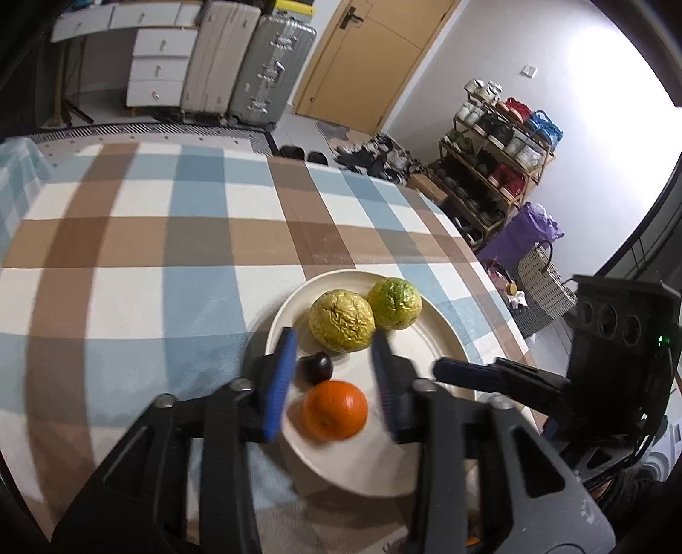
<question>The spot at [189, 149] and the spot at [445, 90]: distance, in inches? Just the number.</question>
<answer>88.7</answer>
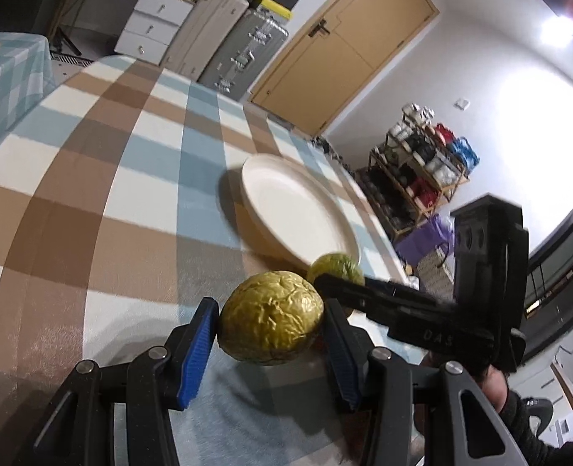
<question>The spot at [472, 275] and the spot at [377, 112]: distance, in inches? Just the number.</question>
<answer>99.1</answer>
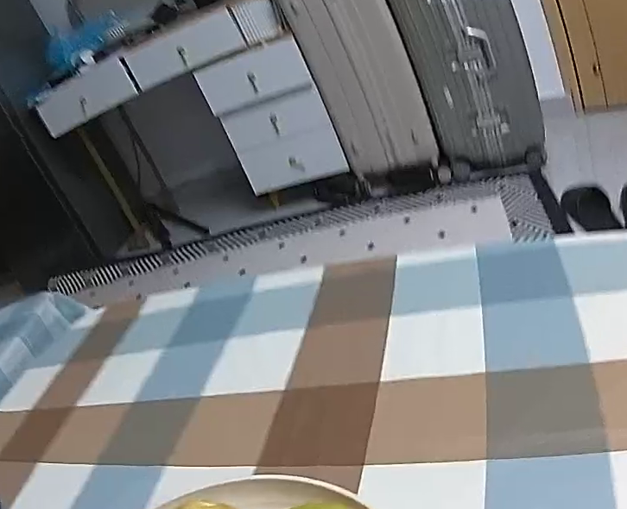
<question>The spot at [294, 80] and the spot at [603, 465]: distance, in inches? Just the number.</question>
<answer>60.2</answer>
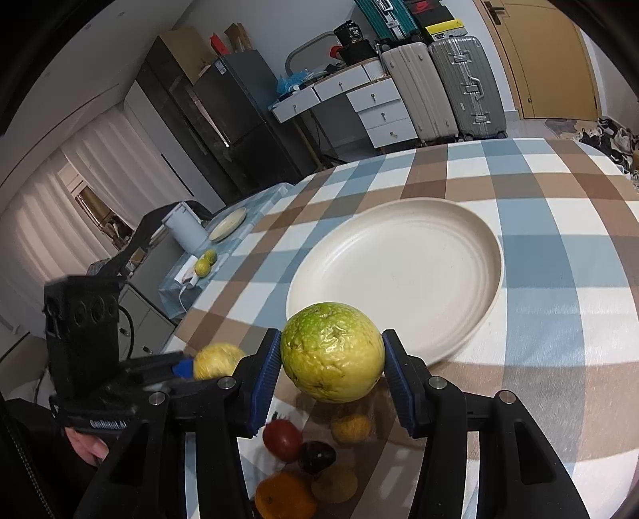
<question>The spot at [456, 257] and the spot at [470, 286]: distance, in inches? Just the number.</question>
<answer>1.5</answer>
